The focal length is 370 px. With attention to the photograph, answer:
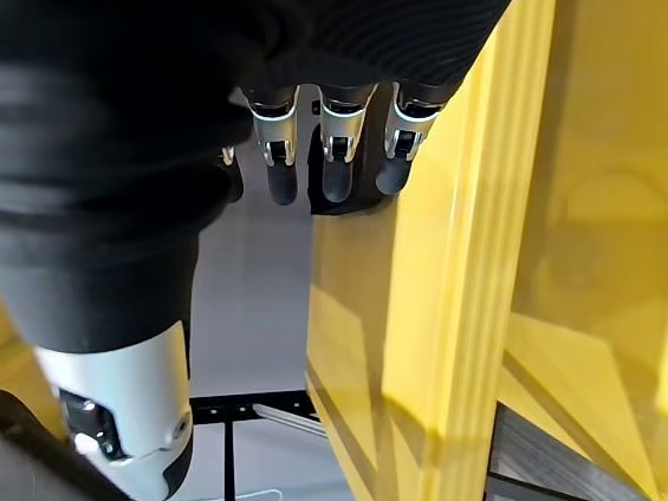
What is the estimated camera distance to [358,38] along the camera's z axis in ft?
0.242

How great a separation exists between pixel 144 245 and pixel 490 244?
240 millimetres

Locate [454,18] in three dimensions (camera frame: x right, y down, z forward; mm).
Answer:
(23, -44, 73)

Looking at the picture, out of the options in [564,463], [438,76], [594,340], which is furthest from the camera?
[564,463]

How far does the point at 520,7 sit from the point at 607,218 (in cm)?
39.7

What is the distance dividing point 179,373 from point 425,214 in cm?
25.3

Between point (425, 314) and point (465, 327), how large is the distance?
0.038 metres

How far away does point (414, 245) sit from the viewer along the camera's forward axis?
311mm

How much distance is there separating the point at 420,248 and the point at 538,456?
0.781 meters

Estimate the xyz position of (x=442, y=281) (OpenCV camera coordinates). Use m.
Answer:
(0.078, 0.023, 0.268)

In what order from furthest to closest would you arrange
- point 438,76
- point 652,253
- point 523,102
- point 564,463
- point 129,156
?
point 564,463 → point 652,253 → point 523,102 → point 438,76 → point 129,156

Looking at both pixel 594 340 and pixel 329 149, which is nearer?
pixel 329 149

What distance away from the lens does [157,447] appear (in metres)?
0.074

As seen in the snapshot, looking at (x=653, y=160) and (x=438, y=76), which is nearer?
(x=438, y=76)

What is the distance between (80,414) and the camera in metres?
0.066

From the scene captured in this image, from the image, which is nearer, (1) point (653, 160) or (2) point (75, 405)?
(2) point (75, 405)

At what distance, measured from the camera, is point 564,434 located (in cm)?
57.5

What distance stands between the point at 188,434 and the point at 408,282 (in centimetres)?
25.7

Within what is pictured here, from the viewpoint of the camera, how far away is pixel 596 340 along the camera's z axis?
53.0 cm

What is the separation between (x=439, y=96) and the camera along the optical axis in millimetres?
110

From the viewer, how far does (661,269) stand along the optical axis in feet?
1.483

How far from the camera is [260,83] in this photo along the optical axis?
0.089 m

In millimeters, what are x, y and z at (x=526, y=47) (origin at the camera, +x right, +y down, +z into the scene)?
(120, -126, 242)
